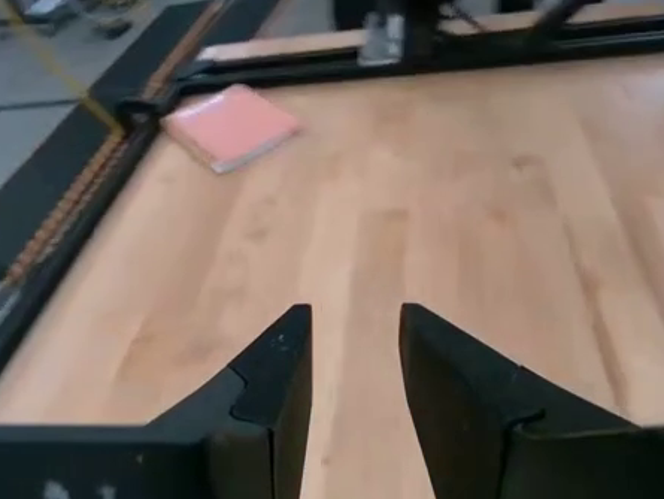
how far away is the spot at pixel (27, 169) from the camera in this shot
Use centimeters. 233.2 cm or so.
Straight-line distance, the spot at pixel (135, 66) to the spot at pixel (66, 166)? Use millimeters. Straight line: 1080 mm.
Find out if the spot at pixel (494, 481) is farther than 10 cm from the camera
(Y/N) N
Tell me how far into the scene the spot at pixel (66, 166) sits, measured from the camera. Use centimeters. Around 229.7 cm.
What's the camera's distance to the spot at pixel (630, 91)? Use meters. About 0.580 m from the camera.
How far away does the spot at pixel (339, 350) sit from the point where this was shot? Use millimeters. The camera is 388 mm from the spot at pixel (339, 350).
